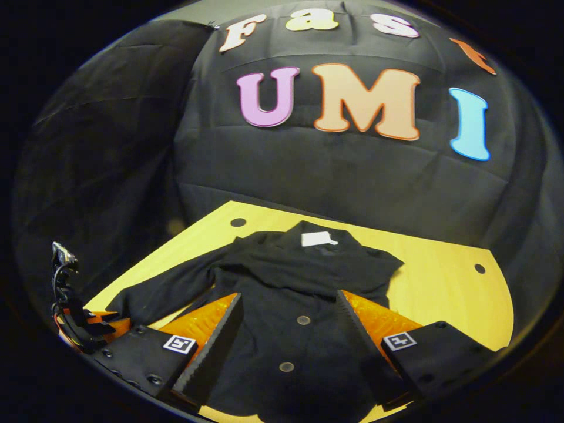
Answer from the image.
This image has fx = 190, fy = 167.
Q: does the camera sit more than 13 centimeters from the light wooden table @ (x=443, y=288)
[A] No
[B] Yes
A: B
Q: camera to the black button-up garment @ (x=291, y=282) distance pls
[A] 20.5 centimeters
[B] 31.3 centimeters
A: B
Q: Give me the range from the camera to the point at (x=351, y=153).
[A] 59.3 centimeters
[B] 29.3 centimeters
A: A
